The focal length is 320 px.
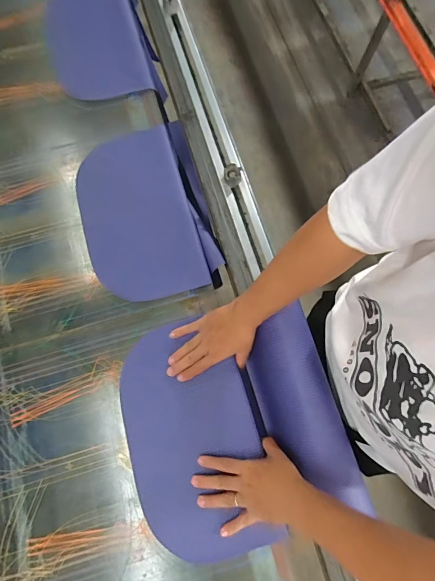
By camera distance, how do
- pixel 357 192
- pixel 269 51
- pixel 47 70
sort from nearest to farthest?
pixel 357 192 < pixel 47 70 < pixel 269 51

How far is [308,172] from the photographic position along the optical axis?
1595mm

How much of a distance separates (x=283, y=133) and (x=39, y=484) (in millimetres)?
1693

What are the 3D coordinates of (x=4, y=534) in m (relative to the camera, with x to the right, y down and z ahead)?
(-0.353, 0.404, 0.524)

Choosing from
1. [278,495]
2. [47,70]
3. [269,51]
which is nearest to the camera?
[278,495]

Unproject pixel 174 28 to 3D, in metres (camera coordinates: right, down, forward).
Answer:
(-0.102, -0.622, 0.752)

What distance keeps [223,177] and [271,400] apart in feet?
1.458

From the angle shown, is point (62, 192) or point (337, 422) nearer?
point (337, 422)

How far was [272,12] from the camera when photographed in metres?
1.844

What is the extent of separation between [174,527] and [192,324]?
0.333 meters

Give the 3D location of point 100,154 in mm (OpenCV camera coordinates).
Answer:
(-261, -304, 705)

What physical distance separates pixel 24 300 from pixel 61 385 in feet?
0.602

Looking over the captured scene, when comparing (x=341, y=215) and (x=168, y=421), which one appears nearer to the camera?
(x=341, y=215)

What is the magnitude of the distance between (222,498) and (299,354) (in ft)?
0.879

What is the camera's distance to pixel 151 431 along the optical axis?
56.5 cm

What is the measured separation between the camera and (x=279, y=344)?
580 millimetres

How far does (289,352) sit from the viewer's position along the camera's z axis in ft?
1.888

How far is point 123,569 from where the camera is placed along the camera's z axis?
506 millimetres

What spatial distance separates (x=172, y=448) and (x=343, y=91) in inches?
77.57

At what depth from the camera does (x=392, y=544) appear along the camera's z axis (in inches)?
13.59

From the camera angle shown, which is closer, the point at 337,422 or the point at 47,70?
the point at 337,422

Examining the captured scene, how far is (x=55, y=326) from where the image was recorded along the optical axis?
60.8cm

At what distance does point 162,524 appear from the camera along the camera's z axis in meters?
0.520
